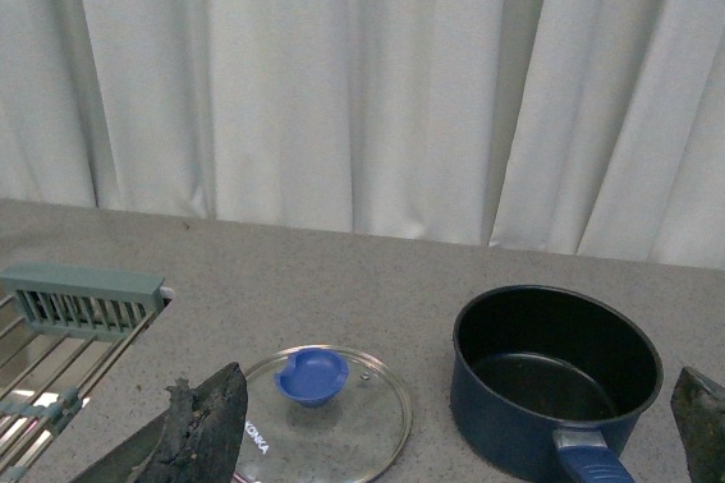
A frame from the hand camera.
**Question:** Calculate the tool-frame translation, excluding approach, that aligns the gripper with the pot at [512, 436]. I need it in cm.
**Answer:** right: 6.6, then down: 21.7

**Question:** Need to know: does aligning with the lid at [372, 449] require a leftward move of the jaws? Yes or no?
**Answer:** Yes

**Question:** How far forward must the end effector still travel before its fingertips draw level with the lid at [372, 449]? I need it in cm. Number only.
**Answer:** 22.0

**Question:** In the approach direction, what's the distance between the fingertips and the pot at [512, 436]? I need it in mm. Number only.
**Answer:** 193

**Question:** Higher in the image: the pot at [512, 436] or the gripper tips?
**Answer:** The gripper tips

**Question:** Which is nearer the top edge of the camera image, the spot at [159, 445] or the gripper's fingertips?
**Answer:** The gripper's fingertips

